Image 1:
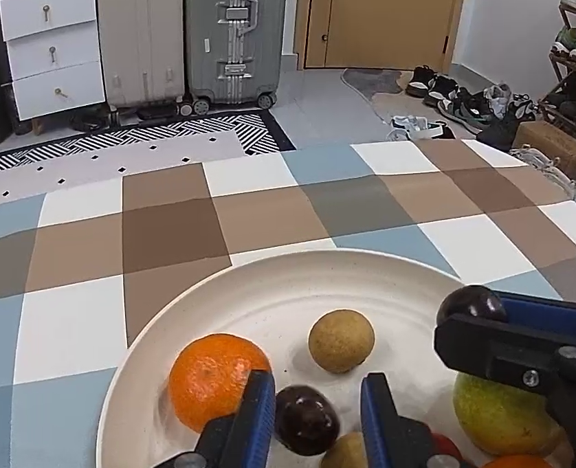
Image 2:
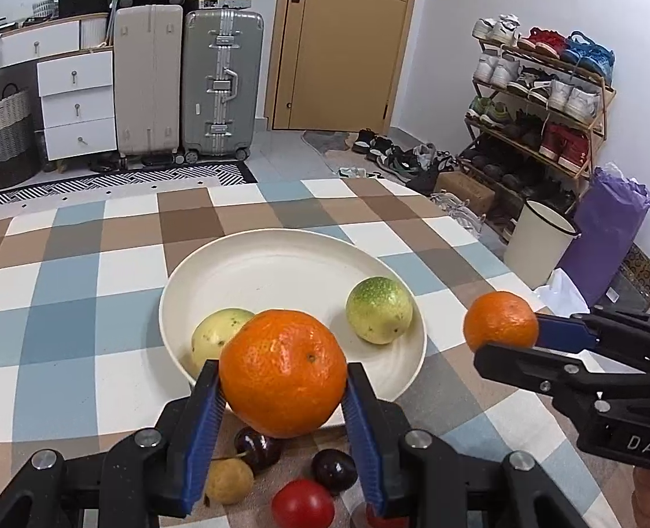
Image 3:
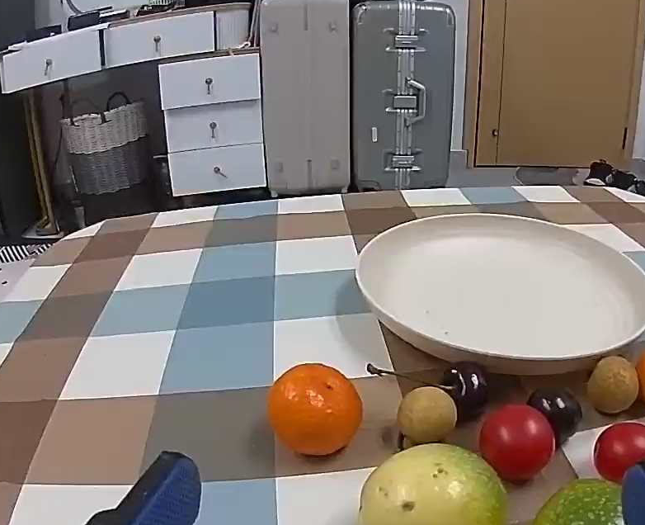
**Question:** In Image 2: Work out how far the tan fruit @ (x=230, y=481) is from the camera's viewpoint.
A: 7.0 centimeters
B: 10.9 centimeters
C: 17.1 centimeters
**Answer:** C

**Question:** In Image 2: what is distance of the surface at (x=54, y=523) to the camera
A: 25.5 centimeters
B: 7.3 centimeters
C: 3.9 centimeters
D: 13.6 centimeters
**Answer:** C

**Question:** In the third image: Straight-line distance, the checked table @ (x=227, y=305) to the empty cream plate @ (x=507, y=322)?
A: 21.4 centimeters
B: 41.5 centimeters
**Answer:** A

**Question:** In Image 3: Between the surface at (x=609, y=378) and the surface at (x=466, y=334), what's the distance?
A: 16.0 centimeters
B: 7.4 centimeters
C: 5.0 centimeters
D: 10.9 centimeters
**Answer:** D

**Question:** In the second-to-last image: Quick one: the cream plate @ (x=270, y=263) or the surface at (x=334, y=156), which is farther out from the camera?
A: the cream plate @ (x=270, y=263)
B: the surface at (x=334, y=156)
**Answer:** B

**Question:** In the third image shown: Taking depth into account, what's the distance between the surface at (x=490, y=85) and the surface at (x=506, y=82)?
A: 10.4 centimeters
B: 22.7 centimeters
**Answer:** A

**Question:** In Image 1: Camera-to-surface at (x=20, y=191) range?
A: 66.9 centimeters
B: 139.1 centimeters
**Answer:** B

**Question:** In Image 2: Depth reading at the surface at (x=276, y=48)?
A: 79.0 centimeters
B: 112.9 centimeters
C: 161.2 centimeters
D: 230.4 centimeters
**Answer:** D

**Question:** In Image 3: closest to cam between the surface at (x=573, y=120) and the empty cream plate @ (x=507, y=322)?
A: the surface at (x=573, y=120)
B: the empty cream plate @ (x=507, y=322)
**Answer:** B

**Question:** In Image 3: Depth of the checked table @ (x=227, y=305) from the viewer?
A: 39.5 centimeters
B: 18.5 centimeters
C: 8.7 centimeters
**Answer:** A

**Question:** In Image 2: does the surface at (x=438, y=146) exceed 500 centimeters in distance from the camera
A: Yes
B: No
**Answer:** B

